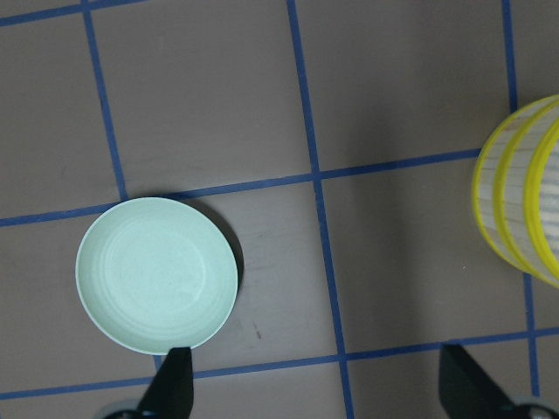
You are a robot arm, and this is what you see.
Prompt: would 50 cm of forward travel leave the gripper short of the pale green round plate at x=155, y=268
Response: no

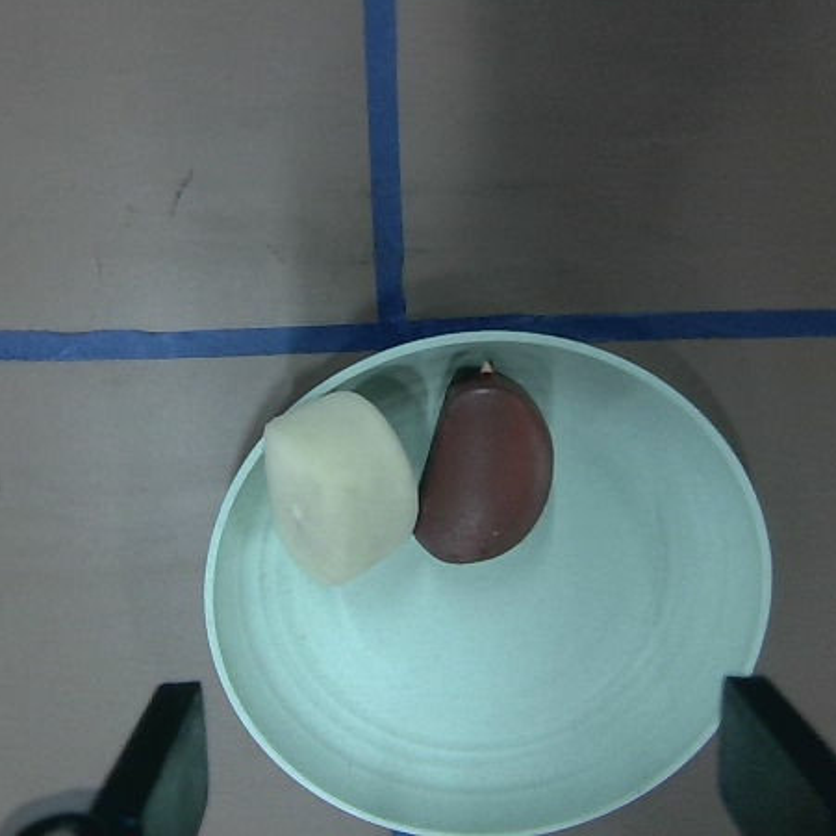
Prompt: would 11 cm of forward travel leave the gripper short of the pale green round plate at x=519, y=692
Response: yes

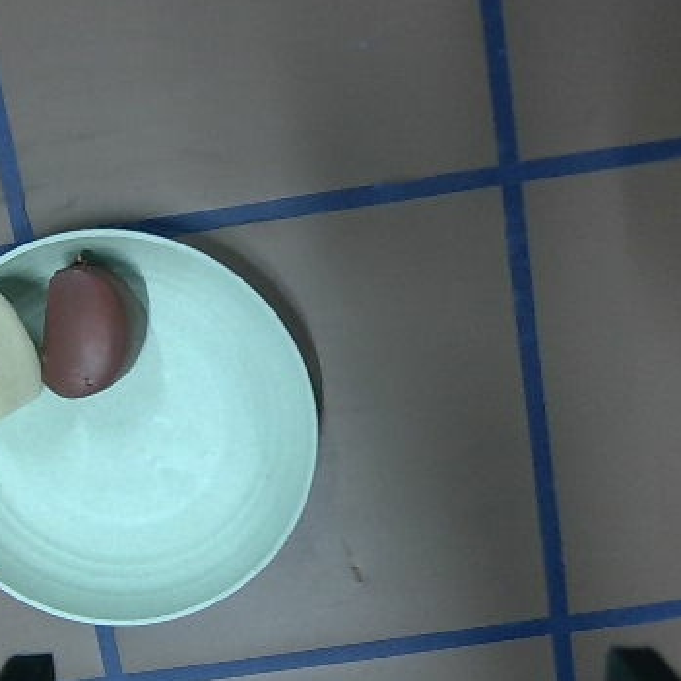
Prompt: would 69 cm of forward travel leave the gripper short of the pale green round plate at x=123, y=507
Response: no

